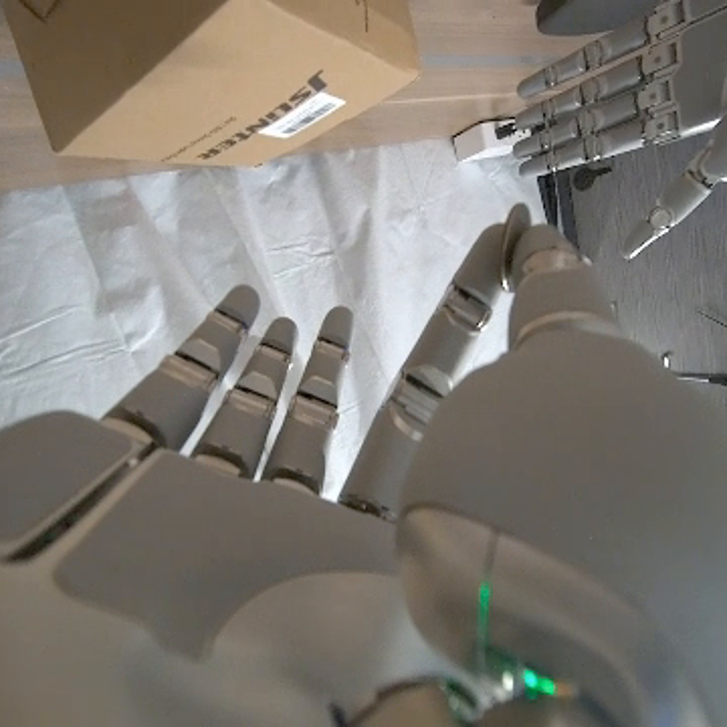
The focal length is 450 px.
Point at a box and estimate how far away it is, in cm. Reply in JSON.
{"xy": [176, 81], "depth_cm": 19.7}
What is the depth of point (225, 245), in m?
0.648
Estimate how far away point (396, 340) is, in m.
0.798
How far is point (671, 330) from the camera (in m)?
1.823
